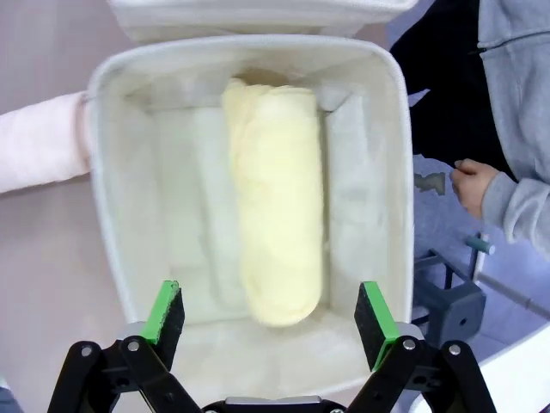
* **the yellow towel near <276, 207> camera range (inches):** 9
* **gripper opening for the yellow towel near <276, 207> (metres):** 0.07
